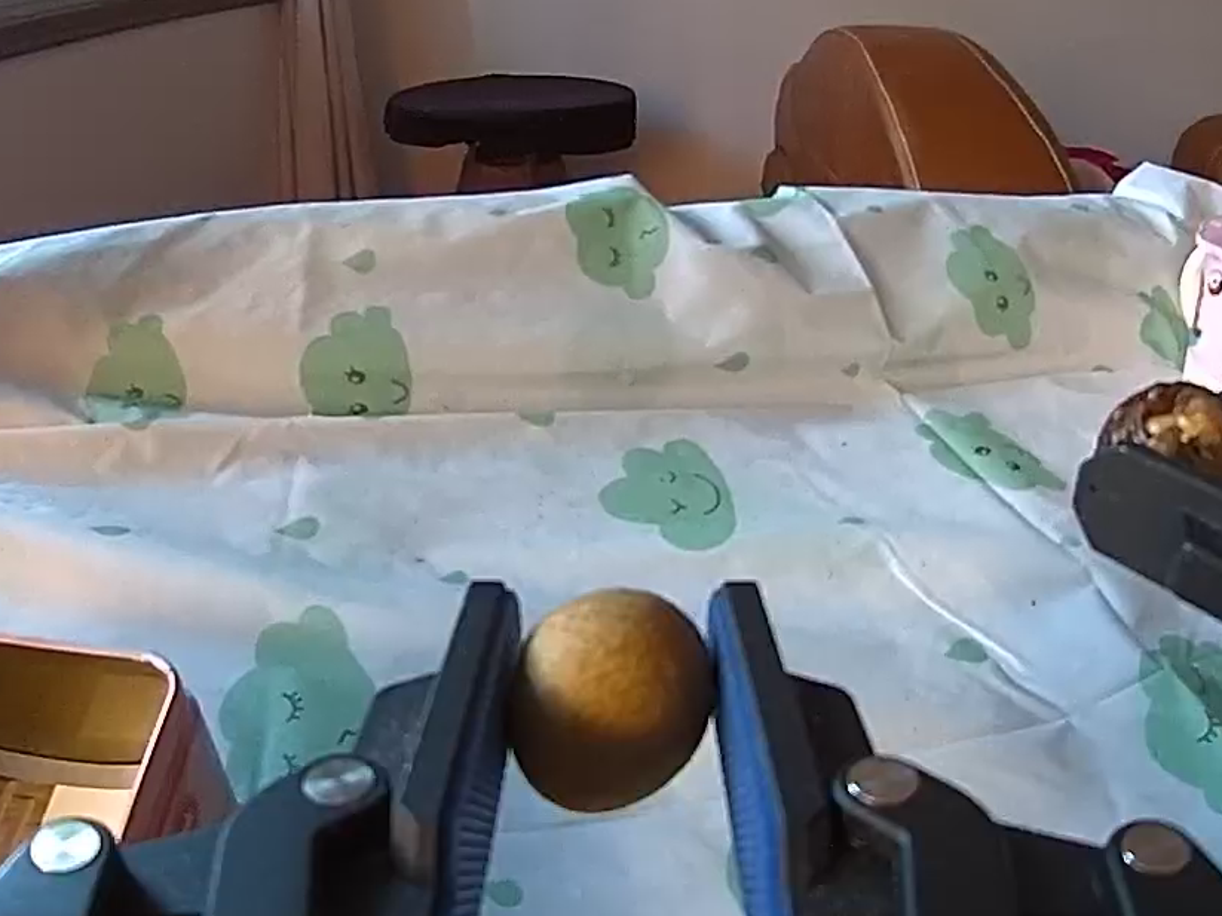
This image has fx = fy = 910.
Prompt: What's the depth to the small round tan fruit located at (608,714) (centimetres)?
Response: Depth: 10 centimetres.

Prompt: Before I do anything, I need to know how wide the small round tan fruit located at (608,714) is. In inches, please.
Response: Close to 1 inch.

